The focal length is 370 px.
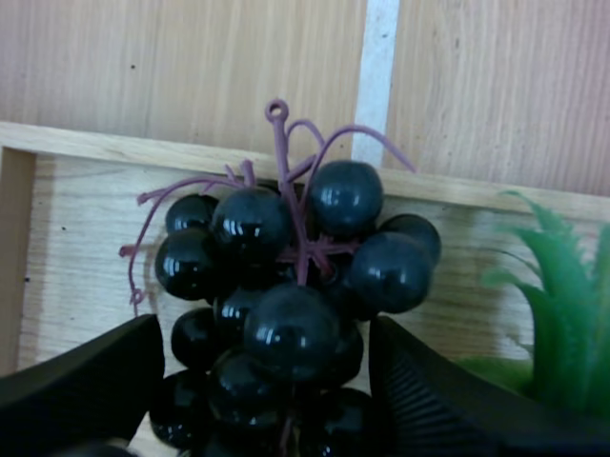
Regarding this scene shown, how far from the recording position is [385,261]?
3.60 inches

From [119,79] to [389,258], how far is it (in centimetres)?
12.6

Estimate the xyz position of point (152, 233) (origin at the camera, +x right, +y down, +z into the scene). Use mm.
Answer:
(-57, 1, 137)

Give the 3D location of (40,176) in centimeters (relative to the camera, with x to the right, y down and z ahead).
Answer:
(-9.9, -2.0, 13.6)

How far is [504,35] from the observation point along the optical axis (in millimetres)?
138

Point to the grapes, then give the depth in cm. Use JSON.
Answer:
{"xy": [287, 287], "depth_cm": 8.4}

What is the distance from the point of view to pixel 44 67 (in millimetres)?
144

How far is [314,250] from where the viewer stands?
0.101m

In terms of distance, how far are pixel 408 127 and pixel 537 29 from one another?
2.36 inches

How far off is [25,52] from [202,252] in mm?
120

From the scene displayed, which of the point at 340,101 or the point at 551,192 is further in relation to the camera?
the point at 340,101

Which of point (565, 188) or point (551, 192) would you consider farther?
point (565, 188)

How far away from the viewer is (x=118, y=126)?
0.473 ft

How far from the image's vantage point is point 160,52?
0.143m

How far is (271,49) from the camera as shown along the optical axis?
0.463 feet

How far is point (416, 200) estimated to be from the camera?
12.3cm

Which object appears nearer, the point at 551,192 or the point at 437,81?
the point at 551,192
